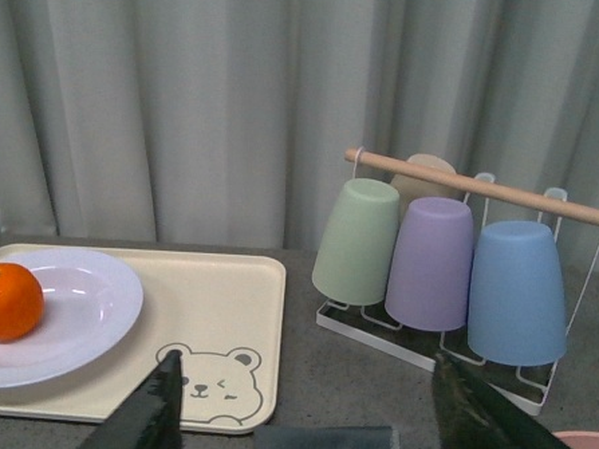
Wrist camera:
Q1. Along the approach direction, how far is the cup rack located at (481,189) past the fingertips (cm)? Leave out the unit.
A1. 36.6

Q2. Would a move to the left bring the gripper in line with the cup rack located at (481,189)?
A2. No.

